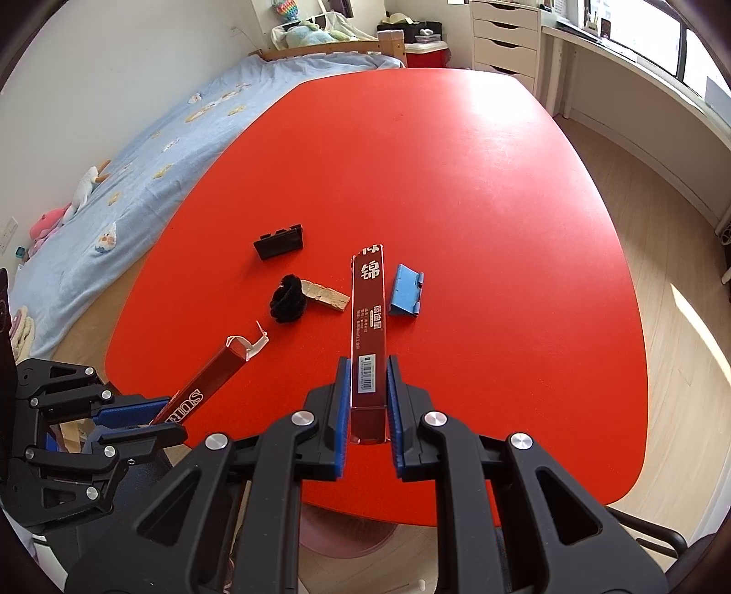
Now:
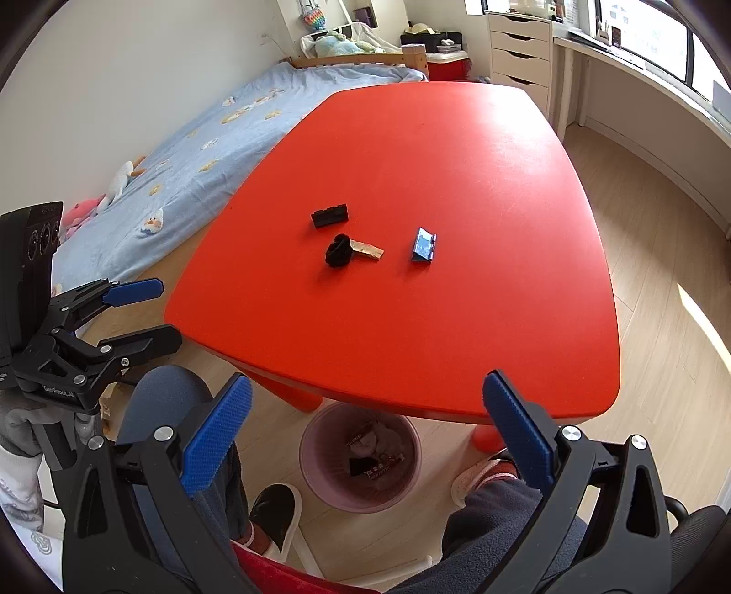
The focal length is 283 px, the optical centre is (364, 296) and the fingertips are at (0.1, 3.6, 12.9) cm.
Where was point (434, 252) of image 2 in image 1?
[421, 300]
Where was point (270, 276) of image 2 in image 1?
[207, 328]
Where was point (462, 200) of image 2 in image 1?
[456, 217]
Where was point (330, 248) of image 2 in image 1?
[275, 297]
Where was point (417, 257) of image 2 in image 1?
[397, 311]
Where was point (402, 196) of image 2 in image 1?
[375, 212]
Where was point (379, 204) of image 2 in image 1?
[345, 223]
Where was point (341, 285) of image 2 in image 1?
[292, 351]
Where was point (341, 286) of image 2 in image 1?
[291, 353]
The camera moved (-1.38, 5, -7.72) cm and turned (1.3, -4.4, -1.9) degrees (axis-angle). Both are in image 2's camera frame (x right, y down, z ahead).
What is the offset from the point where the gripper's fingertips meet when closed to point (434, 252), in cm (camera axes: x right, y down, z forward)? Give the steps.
Same point in image 1: (421, 300)
Lens distortion: small
Corrected for the turn = (421, 300) rotated by (-1.3, 4.4, 1.9) degrees = (444, 309)
Disparity in y = 309 - 252 = 57 px
Pixels from centre = 309 - 296 = 13 px
Depth = (focal length * move down - pixels from centre * move ahead) / disparity = (283 * 5 - 13 * (-7.72)) / 57 = (1415 - (-100.36)) / 57 = 1515.36 / 57 = 26.6 cm
Right of the camera: about 6.8 cm
Down from the camera: about -4.3 cm
Offset = (right, down, depth) - fingertips = (6.8, -4.3, 26.6) - (0.1, 3.6, 12.9) = (6.7, -7.9, 13.7) cm
Between the fingers? no
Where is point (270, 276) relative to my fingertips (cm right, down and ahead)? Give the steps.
Same point in image 1: (207, 328)
Lens distortion: too large to triangulate
Depth by eye: about 29.6 cm
Right of the camera: about -10.3 cm
Down from the camera: about -2.2 cm
Offset = (right, down, depth) - fingertips = (-10.3, -2.2, 29.6) - (0.1, 3.6, 12.9) = (-10.4, -5.8, 16.7) cm
Between the fingers? no
